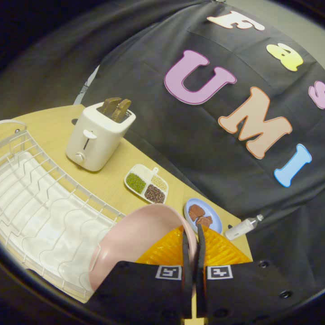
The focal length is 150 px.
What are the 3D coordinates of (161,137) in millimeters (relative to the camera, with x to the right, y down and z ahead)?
(-8, -139, 727)

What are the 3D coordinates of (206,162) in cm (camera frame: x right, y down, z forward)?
(22.2, -0.2, 71.8)

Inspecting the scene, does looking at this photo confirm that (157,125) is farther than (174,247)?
Yes

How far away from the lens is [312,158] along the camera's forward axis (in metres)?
0.533

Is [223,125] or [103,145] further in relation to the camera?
[223,125]

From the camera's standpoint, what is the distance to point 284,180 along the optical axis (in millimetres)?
627

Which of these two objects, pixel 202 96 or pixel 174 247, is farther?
pixel 202 96

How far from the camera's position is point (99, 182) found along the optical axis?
0.407 m

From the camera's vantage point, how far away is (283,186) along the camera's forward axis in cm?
63.6

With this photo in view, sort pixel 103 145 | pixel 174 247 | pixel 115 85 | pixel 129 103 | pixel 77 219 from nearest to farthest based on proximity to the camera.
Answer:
pixel 174 247 < pixel 77 219 < pixel 103 145 < pixel 129 103 < pixel 115 85

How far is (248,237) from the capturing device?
2.652ft

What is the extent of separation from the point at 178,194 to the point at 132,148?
297 mm

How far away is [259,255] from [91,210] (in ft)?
3.458

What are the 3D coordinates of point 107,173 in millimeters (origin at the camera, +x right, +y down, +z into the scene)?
(-178, 38, 456)

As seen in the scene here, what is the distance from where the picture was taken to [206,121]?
0.643m

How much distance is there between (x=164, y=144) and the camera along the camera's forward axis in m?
0.737

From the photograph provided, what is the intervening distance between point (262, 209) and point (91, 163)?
91.7 cm

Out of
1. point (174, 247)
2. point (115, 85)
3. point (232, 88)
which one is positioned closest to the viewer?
point (174, 247)

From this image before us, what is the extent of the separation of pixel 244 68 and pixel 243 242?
96.6 centimetres

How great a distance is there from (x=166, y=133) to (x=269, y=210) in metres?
0.811

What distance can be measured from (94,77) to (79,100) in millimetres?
172

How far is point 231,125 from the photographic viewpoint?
0.620 meters

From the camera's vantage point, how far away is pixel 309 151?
534 mm
